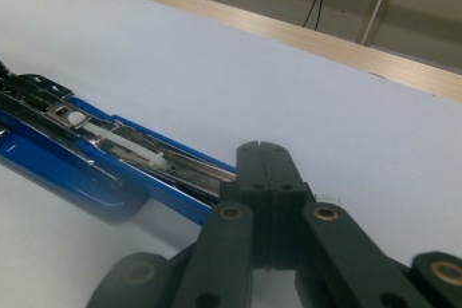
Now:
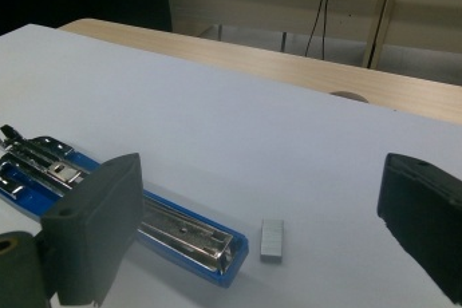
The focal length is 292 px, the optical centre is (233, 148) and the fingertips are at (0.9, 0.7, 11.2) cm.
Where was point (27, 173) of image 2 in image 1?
[14, 114]
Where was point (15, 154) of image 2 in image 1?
[0, 90]
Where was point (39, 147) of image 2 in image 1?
[33, 85]
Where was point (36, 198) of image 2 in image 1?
[23, 146]
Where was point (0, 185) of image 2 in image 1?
out of view
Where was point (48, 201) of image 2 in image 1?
[41, 151]
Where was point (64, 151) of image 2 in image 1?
[61, 95]
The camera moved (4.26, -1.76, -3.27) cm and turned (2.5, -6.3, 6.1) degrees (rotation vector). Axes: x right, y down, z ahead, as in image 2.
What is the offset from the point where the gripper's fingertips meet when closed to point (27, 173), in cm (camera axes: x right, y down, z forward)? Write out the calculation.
Same point in image 1: (14, 114)
Lens distortion: small
Without the rotation = (14, 114) rotated by (-2.5, 6.3, -6.1) degrees = (59, 149)
Disparity in x = 59 - 27 = 32 px
Pixels from centre = 59 - 233 = -174 px
Depth = (focal length × move right - pixels from centre × move ahead) / disparity = (292 × 4.26 - (-174) × (-3.27)) / 32 = (1243.92 - 568.98) / 32 = 674.94 / 32 = 21.1 cm
Right of the camera ≈ -15.1 cm
Down from the camera ≈ 1.8 cm
From the fingertips = (right, down, depth) - fingertips = (-15.1, 1.8, 21.1) - (0.9, 0.7, 11.2) = (-16.0, 1.1, 9.9) cm
If I closed now, would that point be between the fingertips? no
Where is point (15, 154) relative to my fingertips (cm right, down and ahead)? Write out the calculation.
Same point in image 1: (0, 90)
Lens distortion: small
Without the rotation = (0, 90) rotated by (-2.5, 6.3, -6.1) degrees = (46, 128)
Disparity in x = 46 - 15 = 31 px
Pixels from centre = 46 - 233 = -187 px
Depth = (focal length × move right - pixels from centre × move ahead) / disparity = (292 × 4.26 - (-187) × (-3.27)) / 31 = (1243.92 - 611.49) / 31 = 632.43 / 31 = 20.4 cm
Right of the camera ≈ -15.5 cm
Down from the camera ≈ 0.5 cm
From the fingertips = (right, down, depth) - fingertips = (-15.5, 0.5, 20.4) - (0.9, 0.7, 11.2) = (-16.4, -0.2, 9.2) cm
If I closed now, would that point be between the fingertips? no
